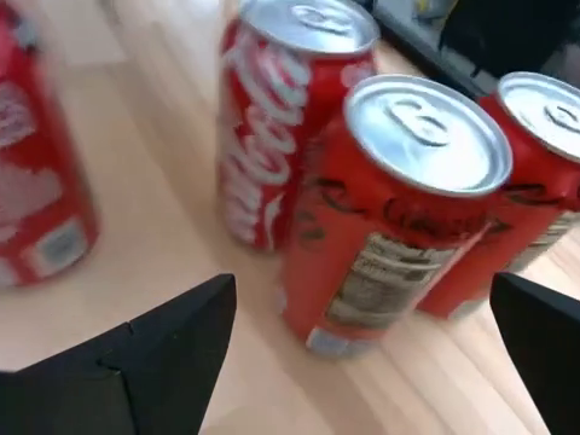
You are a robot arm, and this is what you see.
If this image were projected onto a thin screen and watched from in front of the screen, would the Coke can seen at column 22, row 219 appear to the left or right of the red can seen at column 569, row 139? left
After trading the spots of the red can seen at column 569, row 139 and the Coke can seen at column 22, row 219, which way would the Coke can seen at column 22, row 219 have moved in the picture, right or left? right
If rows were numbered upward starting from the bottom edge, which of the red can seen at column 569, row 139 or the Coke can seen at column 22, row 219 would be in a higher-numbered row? the red can
